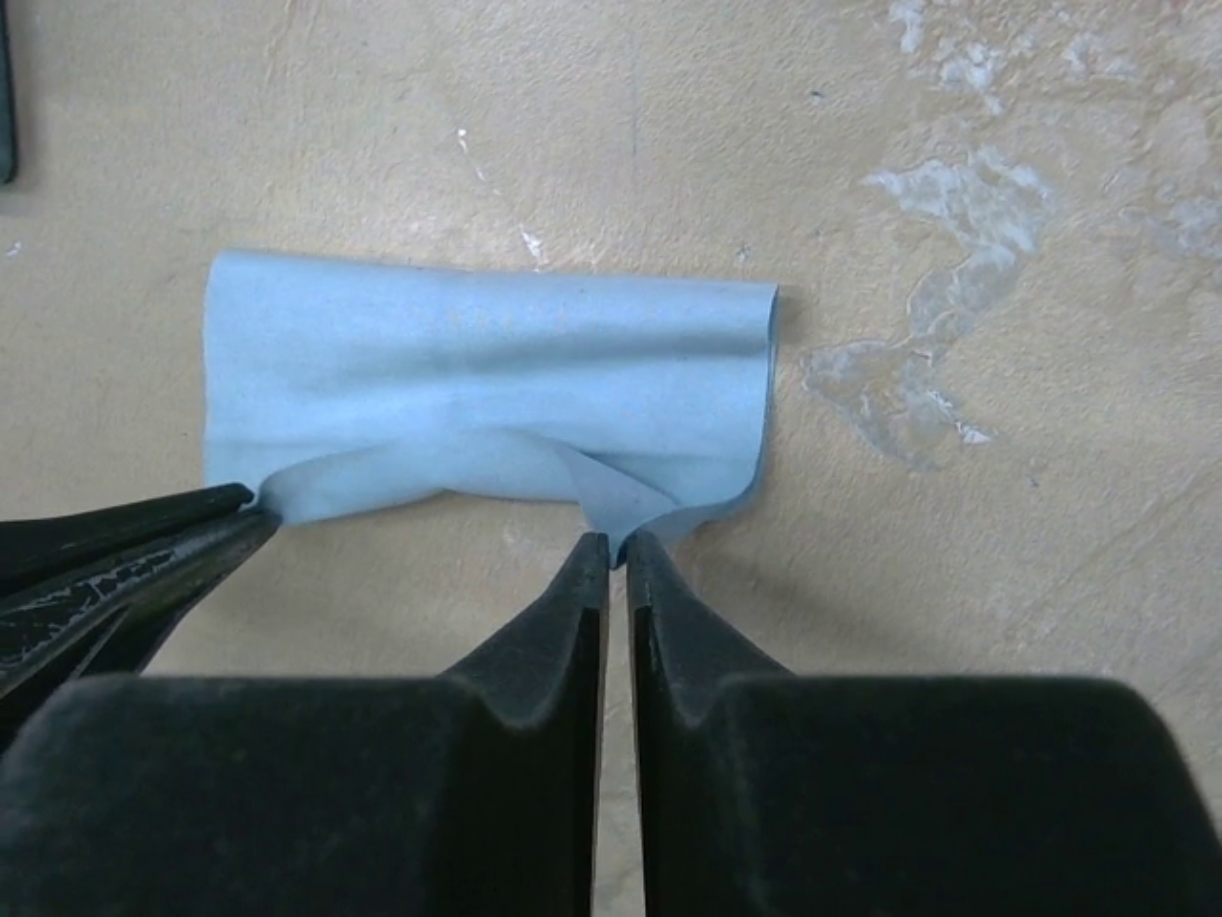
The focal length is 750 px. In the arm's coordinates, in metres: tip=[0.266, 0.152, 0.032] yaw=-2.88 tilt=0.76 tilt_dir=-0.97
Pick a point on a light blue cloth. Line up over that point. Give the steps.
Light blue cloth: pixel (371, 386)
Where the gripper would land: (637, 530)
Error right in the image: about -0.065 m
Error up in the image: about 0.030 m
Image right, in the arm's axes = (cos(yaw), sin(yaw)) = (cos(-2.88), sin(-2.88)) = (-0.966, -0.259)
Image up, in the arm's axes = (-sin(yaw), cos(yaw)) = (0.259, -0.966)
Move = error right * image right + error up * image up = -0.065 * (-0.966, -0.259) + 0.030 * (0.259, -0.966) = (0.071, -0.012) m
New position = tip + move = (0.266, 0.152) + (0.071, -0.012) = (0.337, 0.140) m
Distance to move = sqrt(0.071^2 + (-0.012)^2) = 0.072 m
Lined up before moving (within 0.02 m)? 0.072 >= 0.02, so no
